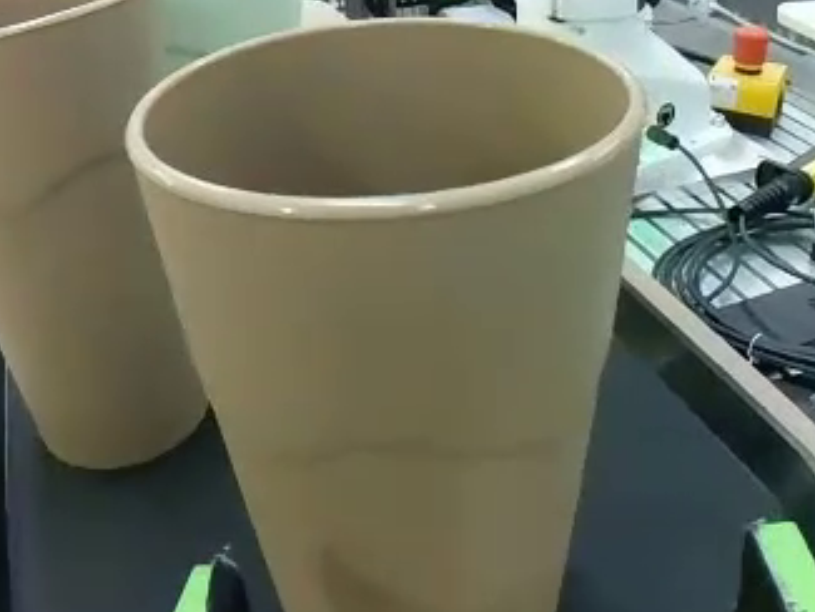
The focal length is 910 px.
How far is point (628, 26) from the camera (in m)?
0.744
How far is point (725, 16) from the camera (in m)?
3.778
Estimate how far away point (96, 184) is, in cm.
24.1
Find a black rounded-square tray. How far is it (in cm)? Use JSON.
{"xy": [76, 558], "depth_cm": 26.7}
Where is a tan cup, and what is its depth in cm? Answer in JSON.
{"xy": [389, 201], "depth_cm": 11.5}
